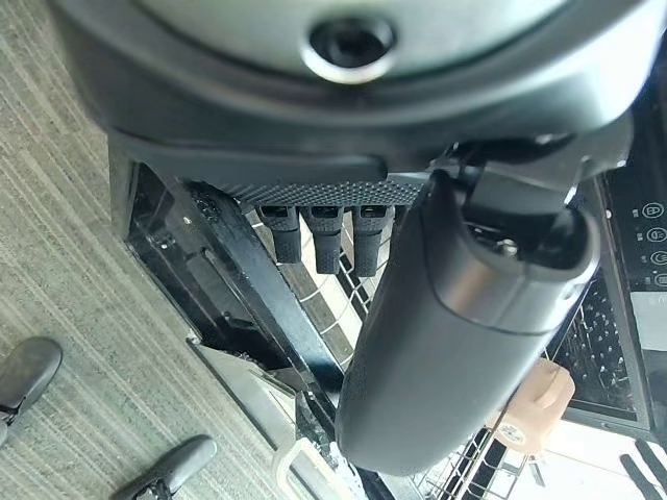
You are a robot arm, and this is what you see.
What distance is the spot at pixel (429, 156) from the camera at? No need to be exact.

6cm

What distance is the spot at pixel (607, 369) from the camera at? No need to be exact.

42cm

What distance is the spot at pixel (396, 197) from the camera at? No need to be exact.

11cm

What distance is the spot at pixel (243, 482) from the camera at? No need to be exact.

70cm

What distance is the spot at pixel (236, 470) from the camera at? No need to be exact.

69cm

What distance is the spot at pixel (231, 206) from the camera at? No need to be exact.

13cm

